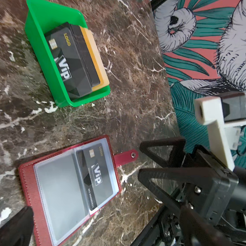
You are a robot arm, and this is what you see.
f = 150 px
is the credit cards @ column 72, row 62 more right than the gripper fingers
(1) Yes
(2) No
2
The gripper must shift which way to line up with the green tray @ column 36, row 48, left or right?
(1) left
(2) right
1
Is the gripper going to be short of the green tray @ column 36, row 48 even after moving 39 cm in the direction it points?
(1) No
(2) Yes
1
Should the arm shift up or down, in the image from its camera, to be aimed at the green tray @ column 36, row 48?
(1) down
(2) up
2
